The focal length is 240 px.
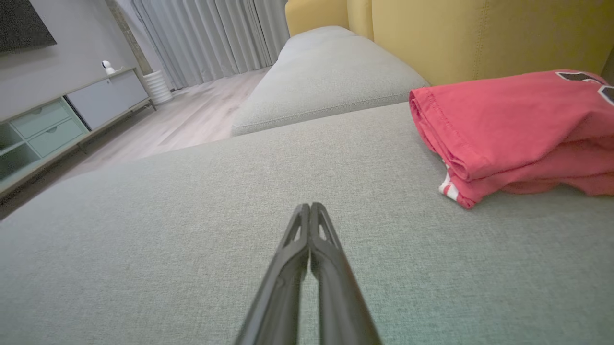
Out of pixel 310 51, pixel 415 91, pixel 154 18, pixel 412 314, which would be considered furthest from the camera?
pixel 154 18

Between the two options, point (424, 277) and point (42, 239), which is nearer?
point (424, 277)

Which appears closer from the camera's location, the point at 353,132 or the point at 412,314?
the point at 412,314

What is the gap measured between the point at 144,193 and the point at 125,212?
39mm

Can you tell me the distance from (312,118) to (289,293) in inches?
22.60

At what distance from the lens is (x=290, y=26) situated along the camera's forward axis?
247.8 cm

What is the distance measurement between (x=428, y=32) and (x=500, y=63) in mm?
245

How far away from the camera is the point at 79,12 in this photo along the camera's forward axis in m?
2.24

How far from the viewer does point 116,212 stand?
1.012 ft

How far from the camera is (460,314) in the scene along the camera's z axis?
0.14 meters

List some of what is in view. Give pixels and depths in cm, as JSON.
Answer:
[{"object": "low cabinet", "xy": [63, 120], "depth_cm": 174.3}, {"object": "garment", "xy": [513, 129], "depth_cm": 18.9}]

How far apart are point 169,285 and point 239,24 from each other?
12.481ft

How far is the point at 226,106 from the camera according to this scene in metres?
2.16

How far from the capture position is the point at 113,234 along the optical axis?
27.2cm

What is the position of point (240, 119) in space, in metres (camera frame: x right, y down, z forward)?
(-0.184, -0.200, 0.647)

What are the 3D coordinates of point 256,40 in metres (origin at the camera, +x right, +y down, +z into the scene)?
(-0.706, -2.096, 3.221)

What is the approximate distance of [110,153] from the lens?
186.6 centimetres

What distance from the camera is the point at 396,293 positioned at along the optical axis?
158 mm
